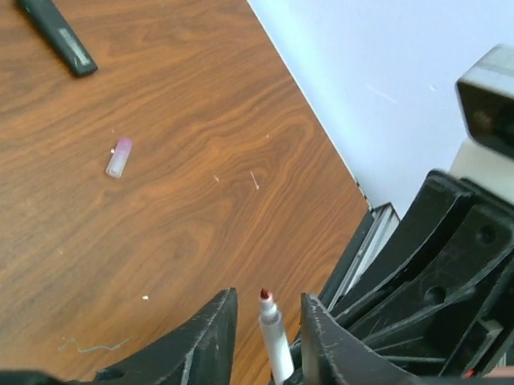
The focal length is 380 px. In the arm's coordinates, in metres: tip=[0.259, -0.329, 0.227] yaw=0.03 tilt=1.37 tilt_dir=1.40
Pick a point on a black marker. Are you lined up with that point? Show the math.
Black marker: pixel (58, 37)
Going straight down, the gripper lands at: (78, 355)
Offset right in the picture ≈ -0.082 m
Offset up in the picture ≈ 0.259 m
Picture right, in the arm's axes = (cos(yaw), sin(yaw)) = (cos(0.03), sin(0.03)) = (1.000, 0.030)
Picture up, in the arm's axes = (-sin(yaw), cos(yaw)) = (-0.030, 1.000)
Move = offset right * picture right + offset up * picture up = -0.082 * (1.000, 0.030) + 0.259 * (-0.030, 1.000) = (-0.090, 0.257) m
New position = tip + move = (0.259, -0.329) + (-0.090, 0.257) = (0.169, -0.072) m
Distance to move = sqrt((-0.090)^2 + 0.257^2) = 0.272 m
Lined up (within 0.02 m)? 0.272 >= 0.02, so no
